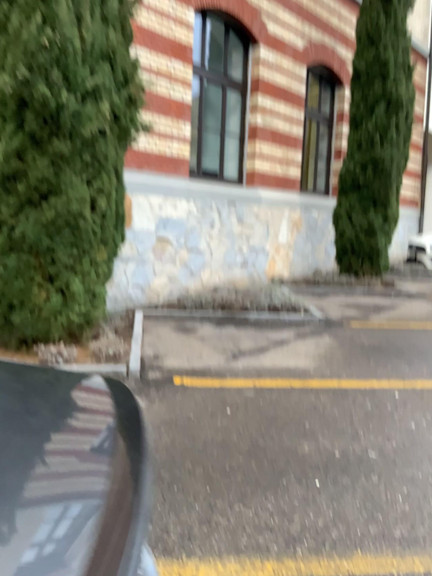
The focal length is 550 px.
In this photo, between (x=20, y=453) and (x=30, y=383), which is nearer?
(x=20, y=453)

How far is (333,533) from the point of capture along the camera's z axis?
2411mm

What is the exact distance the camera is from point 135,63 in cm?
460

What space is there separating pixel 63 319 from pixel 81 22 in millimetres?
2350

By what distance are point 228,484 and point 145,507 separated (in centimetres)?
210

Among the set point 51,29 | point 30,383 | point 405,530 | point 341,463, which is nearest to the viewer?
point 30,383

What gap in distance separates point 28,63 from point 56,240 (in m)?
1.35

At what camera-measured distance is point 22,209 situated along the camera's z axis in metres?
4.35

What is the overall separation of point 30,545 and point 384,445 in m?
2.95

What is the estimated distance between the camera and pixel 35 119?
415 centimetres

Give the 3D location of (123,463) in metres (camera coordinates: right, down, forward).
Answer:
(-0.14, 0.26, 0.83)

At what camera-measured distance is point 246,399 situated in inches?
155

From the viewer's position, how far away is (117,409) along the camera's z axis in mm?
1017

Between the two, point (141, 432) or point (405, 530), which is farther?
point (405, 530)

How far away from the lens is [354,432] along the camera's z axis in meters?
3.44

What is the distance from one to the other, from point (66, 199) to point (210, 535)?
2.85 meters

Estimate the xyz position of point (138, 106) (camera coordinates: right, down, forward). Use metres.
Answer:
(-0.68, -1.59, 4.77)

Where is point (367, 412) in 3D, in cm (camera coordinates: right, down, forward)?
(102, 84, 378)

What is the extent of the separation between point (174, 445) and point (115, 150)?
2.56 metres

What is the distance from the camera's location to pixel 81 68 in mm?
4132

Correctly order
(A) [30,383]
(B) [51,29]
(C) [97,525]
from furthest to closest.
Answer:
1. (B) [51,29]
2. (A) [30,383]
3. (C) [97,525]

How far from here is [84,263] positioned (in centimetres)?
457
